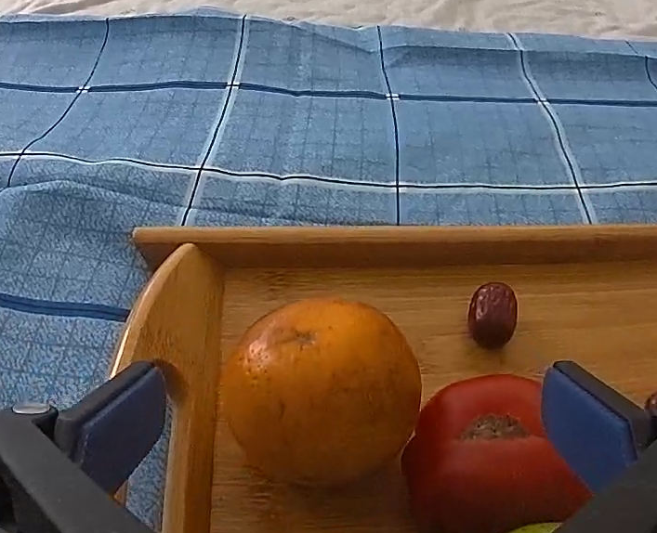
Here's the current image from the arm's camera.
Length of the straight line joining the surface at (425, 194) and the surface at (236, 248)?
A. 3.0 cm
B. 6.0 cm
C. 1.5 cm
D. 12.0 cm
D

How far does the surface at (236, 248) lie from the point of view of this shot?
A. 9.2 cm
B. 32.5 cm
C. 17.3 cm
B

Determine whether the surface at (85, 321) is positioned farther from the camera than the surface at (463, 218).
A. No
B. Yes
A

The surface at (67, 7) and the surface at (425, 194): which is further from the camera?
A. the surface at (425, 194)
B. the surface at (67, 7)
B

Say whether the surface at (122, 199) is located less than 20 cm from the camera that shot this.
A. Yes
B. No
B

How much is the distance from the surface at (67, 7) to the surface at (122, 199)?
A. 23.2 cm
B. 56.0 cm
C. 36.1 cm
C

What is the distance between the camera and the surface at (538, 84)?
A. 11.3 cm
B. 105.1 cm
C. 50.0 cm
D. 23.8 cm
C

Roughly how far is the surface at (538, 84) from the surface at (463, 218) in the actual scene?
A. 39.4 cm
B. 19.0 cm
B

